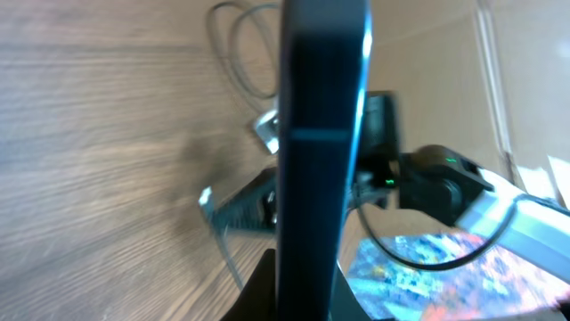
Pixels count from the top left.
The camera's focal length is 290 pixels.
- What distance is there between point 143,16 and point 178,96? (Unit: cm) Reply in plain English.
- The straight-line distance between point 143,16 and point 178,96 is 9.5 cm.
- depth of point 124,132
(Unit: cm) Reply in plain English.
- In this image, the depth of point 124,132 is roughly 27.8 cm.
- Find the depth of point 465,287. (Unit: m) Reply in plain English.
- Point 465,287 is at a depth of 0.914 m.
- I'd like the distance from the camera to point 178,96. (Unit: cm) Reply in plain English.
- In this image, the depth of point 178,96 is roughly 35.2 cm.
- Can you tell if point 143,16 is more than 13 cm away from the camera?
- Yes
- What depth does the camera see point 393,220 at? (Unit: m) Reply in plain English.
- From where the picture was taken, point 393,220 is about 0.970 m away.
